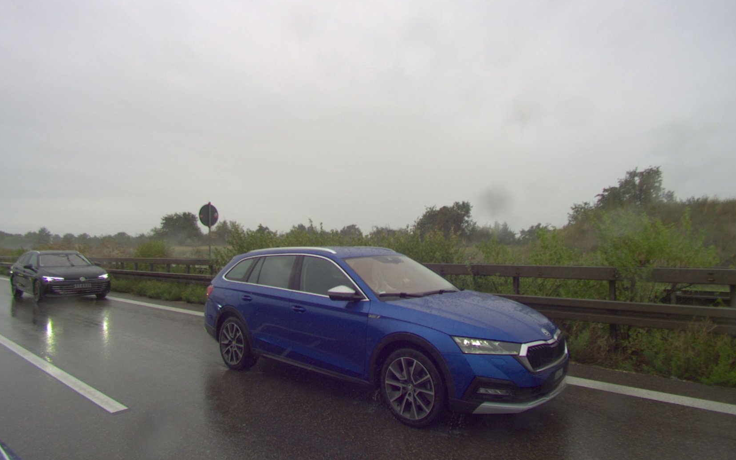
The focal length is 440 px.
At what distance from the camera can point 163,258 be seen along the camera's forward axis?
16.0 meters

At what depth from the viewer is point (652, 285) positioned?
5.91m

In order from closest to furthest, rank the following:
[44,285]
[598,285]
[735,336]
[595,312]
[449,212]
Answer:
[735,336] → [595,312] → [598,285] → [44,285] → [449,212]

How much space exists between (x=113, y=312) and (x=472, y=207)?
237 feet

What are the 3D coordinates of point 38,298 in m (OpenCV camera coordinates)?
(-9.56, 1.93, 12.59)

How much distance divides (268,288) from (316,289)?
1.99 meters

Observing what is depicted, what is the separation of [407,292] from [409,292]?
3 cm

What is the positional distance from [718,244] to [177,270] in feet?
49.1

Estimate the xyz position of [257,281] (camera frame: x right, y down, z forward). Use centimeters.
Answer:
(-149, 68, 595)

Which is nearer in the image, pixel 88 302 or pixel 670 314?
pixel 670 314

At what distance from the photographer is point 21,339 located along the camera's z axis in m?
7.47

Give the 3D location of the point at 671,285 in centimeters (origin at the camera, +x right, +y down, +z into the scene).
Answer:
(386, 69, 569)

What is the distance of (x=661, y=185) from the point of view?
63152 millimetres

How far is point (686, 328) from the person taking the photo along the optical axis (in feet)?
17.3

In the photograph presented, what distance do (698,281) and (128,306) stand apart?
12.5m

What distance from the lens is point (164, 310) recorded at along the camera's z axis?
11.0m

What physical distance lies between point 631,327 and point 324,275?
15.3 ft

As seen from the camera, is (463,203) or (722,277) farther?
(463,203)

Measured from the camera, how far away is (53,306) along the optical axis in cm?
1250

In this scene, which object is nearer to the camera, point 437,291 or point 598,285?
point 437,291

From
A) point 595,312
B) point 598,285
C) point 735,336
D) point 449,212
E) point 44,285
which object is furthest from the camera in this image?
point 449,212

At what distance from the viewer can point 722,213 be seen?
1158 inches

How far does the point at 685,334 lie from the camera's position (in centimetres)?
630
